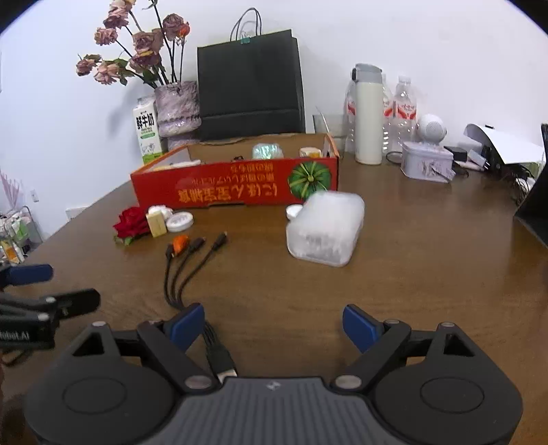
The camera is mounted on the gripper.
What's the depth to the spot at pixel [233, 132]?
Close to 57.9 centimetres.
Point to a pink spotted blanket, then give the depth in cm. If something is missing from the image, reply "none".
none
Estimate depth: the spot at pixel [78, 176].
Looks like 88.5 centimetres.
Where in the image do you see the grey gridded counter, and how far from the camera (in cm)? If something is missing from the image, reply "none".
none
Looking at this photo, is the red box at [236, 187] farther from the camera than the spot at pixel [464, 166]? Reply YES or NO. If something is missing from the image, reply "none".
NO
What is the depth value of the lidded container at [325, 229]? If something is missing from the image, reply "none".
Depth: 22.8 centimetres.
